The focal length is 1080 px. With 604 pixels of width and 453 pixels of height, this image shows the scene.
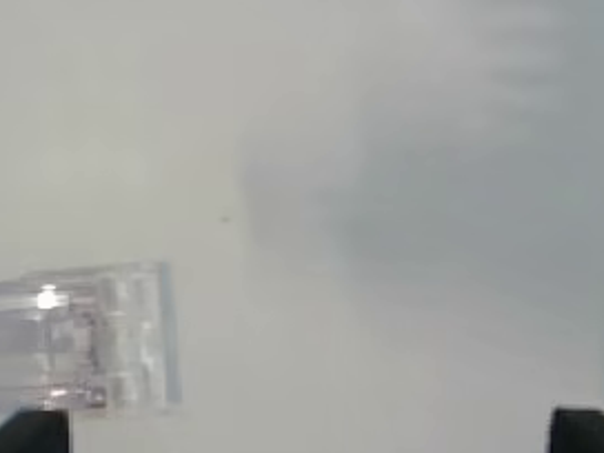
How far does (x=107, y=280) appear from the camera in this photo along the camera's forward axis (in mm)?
281

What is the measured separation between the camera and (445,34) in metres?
0.271

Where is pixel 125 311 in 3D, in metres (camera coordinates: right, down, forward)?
(-0.046, 0.022, 0.282)

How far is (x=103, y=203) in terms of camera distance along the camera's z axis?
0.278 m

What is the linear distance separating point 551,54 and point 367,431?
10.9 cm

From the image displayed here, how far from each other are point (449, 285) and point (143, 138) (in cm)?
8.7

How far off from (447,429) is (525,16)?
10.9 centimetres

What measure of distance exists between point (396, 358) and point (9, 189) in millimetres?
109

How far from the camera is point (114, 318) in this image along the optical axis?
283mm

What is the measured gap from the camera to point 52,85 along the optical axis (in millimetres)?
273

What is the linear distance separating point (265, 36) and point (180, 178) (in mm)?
42

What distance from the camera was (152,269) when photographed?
28.1cm

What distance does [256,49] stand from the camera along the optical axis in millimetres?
272

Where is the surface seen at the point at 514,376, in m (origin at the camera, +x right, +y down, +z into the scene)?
(0.056, 0.040, 0.285)

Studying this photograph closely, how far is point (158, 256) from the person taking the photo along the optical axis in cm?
28.0

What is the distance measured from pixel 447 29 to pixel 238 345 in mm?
97

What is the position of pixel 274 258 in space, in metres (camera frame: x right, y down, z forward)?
(-0.007, 0.008, 0.280)

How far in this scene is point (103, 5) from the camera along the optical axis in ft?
0.886
